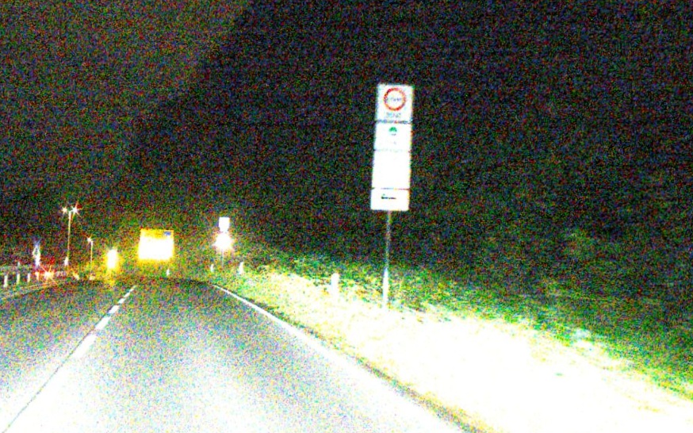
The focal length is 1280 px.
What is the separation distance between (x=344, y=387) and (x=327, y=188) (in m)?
15.6

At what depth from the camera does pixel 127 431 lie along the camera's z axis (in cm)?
1052

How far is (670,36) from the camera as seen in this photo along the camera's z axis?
1162cm

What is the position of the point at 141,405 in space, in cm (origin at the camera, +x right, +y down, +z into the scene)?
(-196, 173, 1212)

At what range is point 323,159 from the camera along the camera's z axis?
3399 centimetres

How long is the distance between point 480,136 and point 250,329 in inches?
217

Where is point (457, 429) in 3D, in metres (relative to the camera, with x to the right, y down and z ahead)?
(0.94, 1.73, 11.04)

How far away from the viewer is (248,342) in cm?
2017

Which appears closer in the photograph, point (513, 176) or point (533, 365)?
point (533, 365)

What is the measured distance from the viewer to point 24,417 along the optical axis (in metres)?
11.1

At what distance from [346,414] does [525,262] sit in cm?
329

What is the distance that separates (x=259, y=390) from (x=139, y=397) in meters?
1.38

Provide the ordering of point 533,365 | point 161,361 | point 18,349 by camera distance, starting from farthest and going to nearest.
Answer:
point 18,349 → point 161,361 → point 533,365

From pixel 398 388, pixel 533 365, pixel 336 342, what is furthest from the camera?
pixel 336 342

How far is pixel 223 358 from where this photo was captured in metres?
17.5

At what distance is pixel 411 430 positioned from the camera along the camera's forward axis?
35.6 ft

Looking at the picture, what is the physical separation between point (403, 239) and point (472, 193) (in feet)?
31.3

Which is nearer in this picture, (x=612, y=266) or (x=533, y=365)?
(x=612, y=266)

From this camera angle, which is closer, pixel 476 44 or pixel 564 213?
pixel 564 213

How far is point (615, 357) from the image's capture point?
335 inches

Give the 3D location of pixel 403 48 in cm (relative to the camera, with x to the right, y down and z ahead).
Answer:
(125, -358, 2906)

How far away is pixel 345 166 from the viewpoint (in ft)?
91.5

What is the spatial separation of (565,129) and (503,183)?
7.80ft
